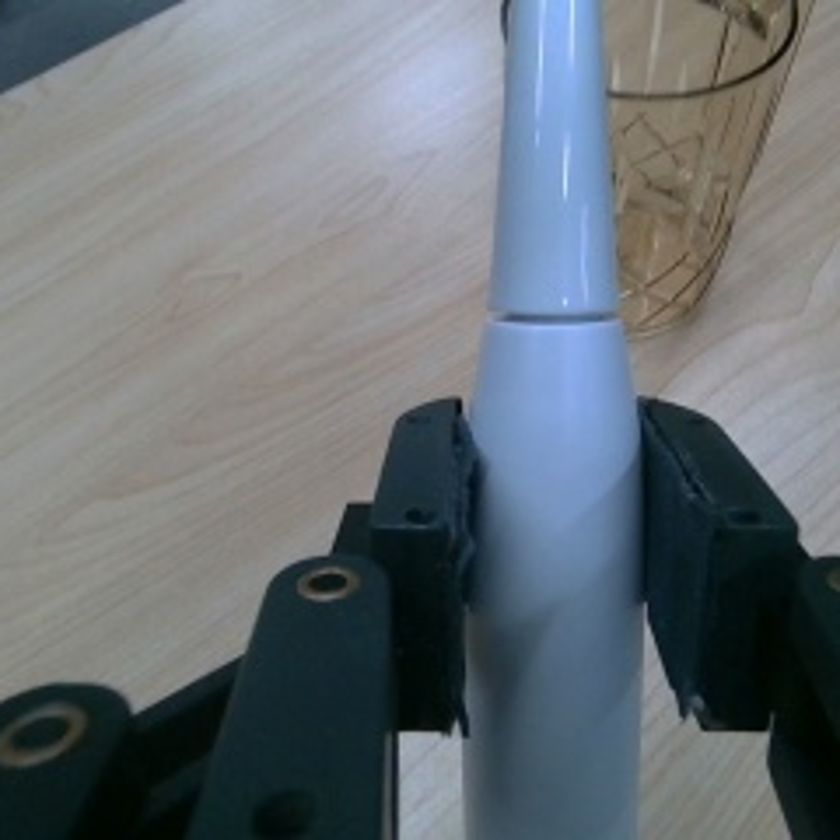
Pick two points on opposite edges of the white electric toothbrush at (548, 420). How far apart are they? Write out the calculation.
Actual size ≈ 2.0 cm
Opposite edges: (470, 420), (635, 420)
Size in the image = 635 - 470 = 165 px
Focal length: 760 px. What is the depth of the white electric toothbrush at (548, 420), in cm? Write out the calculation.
Distance from the camera = focal length * actual size / size in the image = 760 * 2.0 / 165 = 9.2 cm
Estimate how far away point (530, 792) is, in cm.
10.0
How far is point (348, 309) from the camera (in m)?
0.284
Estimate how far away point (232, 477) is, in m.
0.252
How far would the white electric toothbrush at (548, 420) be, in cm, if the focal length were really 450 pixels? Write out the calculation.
Distance from the camera = focal length * actual size / size in the image = 450 * 2.0 / 165 = 5.5 cm
